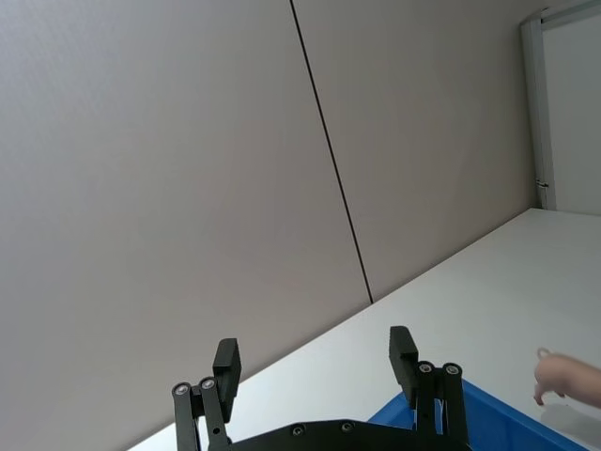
Given the point at (162,50) and the point at (362,88), the farther one from the lens is the point at (362,88).
Between the point at (15,280) and the point at (509,334), the one lying at greater depth is the point at (509,334).
The camera is separated from the point at (456,272) by 628 millimetres.
Of the point at (97,53) and the point at (320,48), the camera is closer to the point at (97,53).
distance from the point at (320,48) to the point at (162,50) is roughly 210 millimetres
